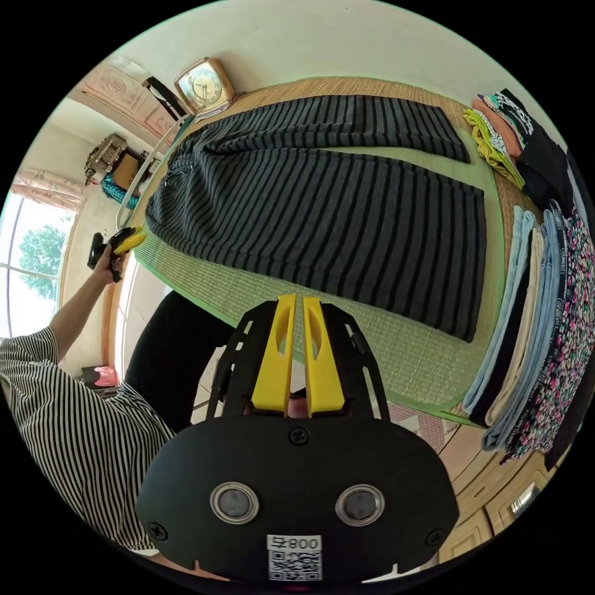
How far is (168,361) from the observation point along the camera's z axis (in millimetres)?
308

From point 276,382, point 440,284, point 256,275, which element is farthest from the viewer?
point 256,275

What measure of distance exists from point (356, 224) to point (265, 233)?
5.64 inches

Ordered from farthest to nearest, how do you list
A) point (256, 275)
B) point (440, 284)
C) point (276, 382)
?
point (256, 275)
point (440, 284)
point (276, 382)

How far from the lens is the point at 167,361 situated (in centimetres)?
30.5

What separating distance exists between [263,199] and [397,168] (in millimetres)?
239

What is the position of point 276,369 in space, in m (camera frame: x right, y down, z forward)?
(-0.010, 0.029, 0.071)

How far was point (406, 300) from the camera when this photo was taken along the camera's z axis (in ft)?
0.623

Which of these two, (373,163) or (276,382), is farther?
(373,163)

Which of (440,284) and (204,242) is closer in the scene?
(440,284)

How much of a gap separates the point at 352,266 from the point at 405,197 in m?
0.143

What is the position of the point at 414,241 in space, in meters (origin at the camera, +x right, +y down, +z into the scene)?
(0.155, -0.082, 0.198)

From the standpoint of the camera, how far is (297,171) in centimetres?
26.1

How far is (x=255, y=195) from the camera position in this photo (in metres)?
0.283

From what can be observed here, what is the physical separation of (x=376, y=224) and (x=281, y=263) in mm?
147

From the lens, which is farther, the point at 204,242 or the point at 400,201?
the point at 204,242

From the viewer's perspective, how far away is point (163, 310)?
13.42 inches

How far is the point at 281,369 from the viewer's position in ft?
0.232

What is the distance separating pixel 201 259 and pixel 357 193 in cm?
31.3

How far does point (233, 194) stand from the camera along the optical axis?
0.986 feet

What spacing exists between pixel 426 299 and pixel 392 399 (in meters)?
0.137

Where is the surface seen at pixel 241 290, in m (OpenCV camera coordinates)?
(-0.097, -0.018, 0.276)

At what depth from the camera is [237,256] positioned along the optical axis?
0.273m
